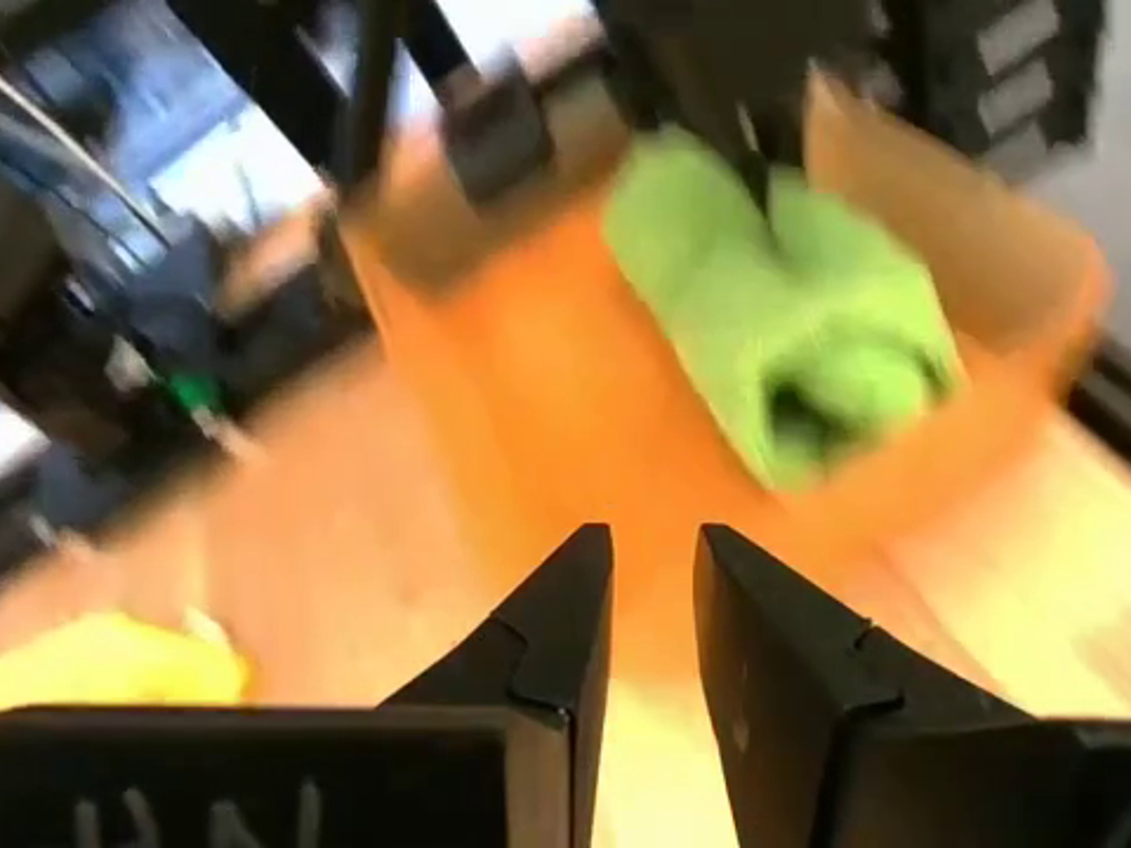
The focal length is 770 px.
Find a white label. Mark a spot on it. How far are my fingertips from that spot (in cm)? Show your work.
Where the fingertips would meet: at (656, 565), depth ≈ 11.0 cm
White label: at (1028, 90), depth ≈ 43.0 cm
Forward = object depth - fingertip depth = 43.0 - 11.0 = 32.0 cm
Right of the fingertips ≈ 24.2 cm
Down from the fingertips ≈ -21.4 cm
Total distance = √(forward² + right² + down²) = √(32.0² + 24.2² + (-21.4)²) = 45.5 cm
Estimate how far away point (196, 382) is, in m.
0.40
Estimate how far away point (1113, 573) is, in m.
0.22
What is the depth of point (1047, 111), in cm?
44.4
